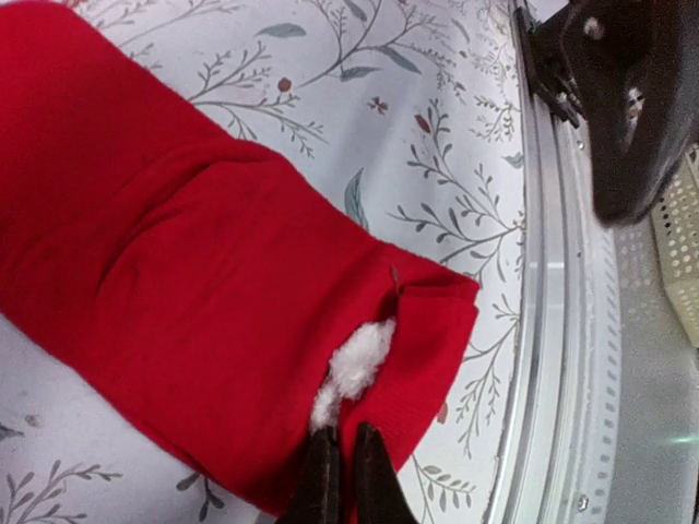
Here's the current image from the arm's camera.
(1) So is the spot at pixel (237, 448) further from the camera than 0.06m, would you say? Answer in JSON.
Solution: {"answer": true}
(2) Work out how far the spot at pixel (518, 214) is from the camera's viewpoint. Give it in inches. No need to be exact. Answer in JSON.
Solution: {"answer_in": 7}
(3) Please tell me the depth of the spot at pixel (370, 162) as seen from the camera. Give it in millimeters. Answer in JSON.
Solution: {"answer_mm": 143}
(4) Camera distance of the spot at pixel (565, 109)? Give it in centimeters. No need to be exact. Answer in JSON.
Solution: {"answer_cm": 27}
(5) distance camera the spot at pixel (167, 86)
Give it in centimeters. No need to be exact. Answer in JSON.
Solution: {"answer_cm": 10}
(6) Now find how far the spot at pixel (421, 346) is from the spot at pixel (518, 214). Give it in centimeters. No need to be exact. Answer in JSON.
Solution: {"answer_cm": 12}
